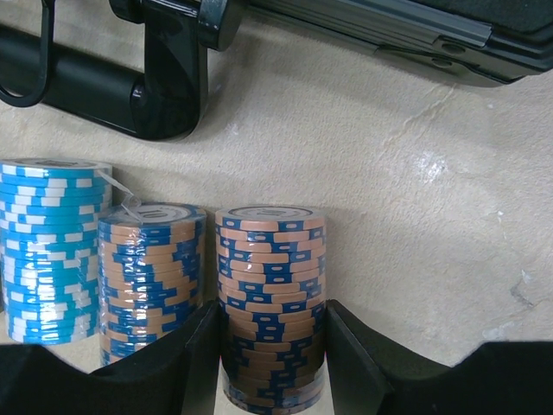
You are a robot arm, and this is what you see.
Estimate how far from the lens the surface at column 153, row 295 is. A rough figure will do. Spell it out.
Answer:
Five inches.
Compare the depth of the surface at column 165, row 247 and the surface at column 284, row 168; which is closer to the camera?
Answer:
The surface at column 165, row 247.
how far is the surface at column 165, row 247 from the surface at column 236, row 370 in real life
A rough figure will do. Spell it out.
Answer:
Two inches.
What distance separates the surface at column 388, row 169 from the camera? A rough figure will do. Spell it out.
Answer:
Six inches.
